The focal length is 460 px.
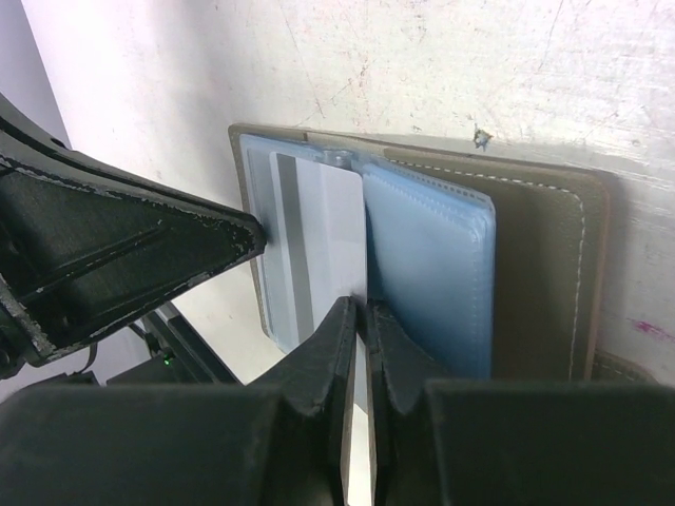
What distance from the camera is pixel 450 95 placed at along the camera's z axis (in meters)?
0.11

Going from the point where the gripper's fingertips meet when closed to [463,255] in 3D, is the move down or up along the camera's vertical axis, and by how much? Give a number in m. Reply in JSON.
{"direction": "up", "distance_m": 0.017}

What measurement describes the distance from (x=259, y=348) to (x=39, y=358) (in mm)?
134

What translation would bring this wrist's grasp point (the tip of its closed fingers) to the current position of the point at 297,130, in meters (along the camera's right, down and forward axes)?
(-0.021, -0.061, 0.013)

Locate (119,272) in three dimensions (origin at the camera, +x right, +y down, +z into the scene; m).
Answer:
(-0.077, 0.007, 0.168)

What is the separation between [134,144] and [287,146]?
218 mm

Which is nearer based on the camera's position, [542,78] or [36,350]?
[542,78]

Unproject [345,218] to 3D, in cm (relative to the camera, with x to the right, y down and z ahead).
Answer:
(0.3, -1.0, 14.1)

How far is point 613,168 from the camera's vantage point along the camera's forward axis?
0.08 m

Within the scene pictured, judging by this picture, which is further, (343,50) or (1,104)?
(1,104)

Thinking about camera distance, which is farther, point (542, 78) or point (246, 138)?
point (246, 138)

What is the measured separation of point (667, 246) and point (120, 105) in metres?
0.34

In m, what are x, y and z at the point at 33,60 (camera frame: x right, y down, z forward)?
(-0.329, -0.209, 0.515)

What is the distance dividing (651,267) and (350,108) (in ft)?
0.29

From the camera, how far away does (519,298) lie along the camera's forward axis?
109 millimetres

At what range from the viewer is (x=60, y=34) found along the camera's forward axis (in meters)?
0.39

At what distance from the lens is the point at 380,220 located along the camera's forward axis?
0.416 ft

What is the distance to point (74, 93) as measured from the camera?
429mm

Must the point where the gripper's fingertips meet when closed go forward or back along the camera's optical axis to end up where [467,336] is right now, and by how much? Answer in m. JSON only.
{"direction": "back", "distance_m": 0.041}

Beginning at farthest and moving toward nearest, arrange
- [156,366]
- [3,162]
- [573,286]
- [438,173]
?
[156,366] > [3,162] > [438,173] > [573,286]

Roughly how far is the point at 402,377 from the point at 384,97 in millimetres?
78

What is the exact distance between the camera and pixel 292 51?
149 millimetres

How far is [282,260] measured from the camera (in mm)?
187

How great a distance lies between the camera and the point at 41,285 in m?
0.16

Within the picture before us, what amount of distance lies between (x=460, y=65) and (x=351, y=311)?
7.1 centimetres

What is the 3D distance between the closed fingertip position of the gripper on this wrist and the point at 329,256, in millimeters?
20

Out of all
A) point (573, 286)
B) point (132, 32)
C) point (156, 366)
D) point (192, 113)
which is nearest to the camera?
point (573, 286)
